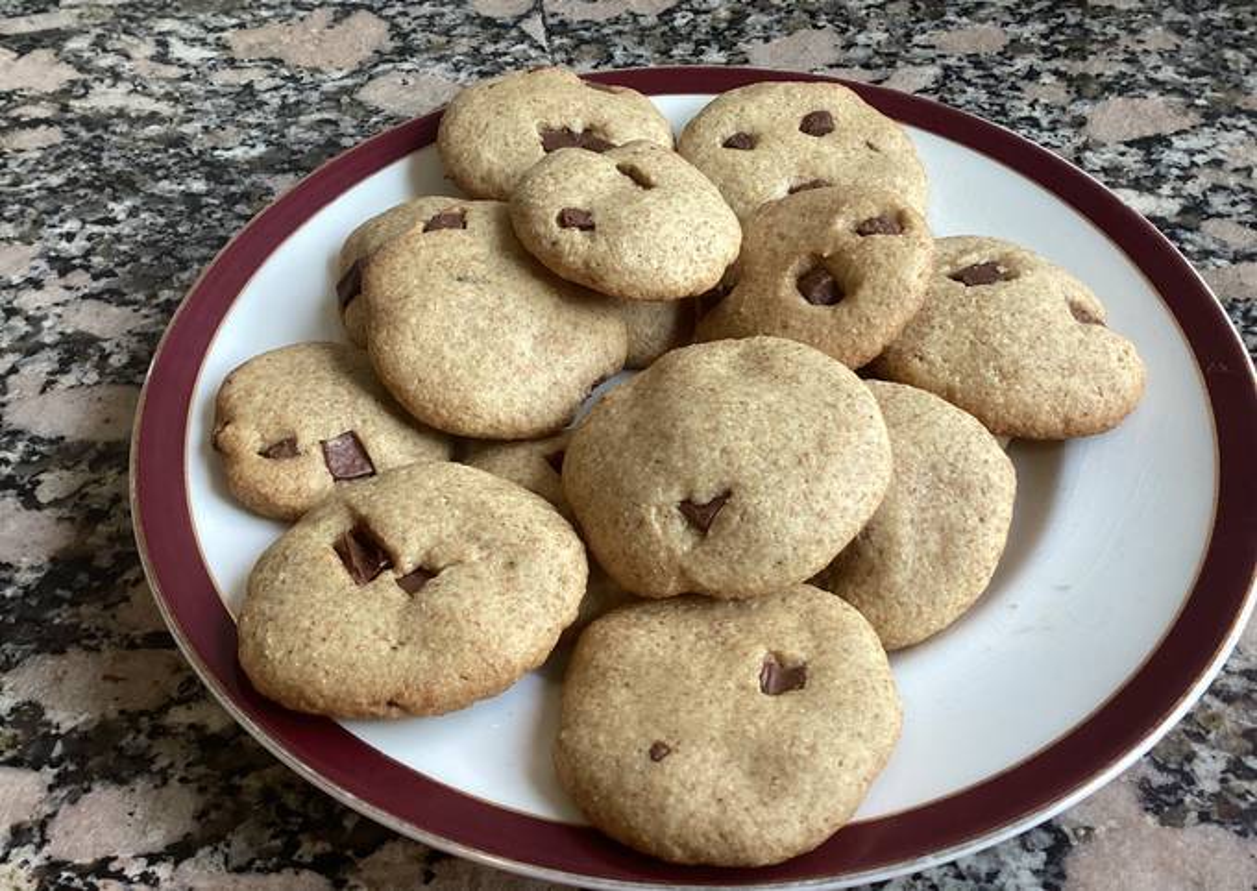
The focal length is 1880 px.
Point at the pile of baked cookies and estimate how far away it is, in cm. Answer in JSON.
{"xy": [673, 461], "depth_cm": 40.3}
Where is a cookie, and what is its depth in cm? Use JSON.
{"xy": [409, 596], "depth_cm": 39.4}
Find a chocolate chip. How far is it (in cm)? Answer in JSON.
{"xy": [572, 139], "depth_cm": 48.9}
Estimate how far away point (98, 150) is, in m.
0.593
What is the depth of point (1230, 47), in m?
0.622
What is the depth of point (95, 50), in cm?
63.5
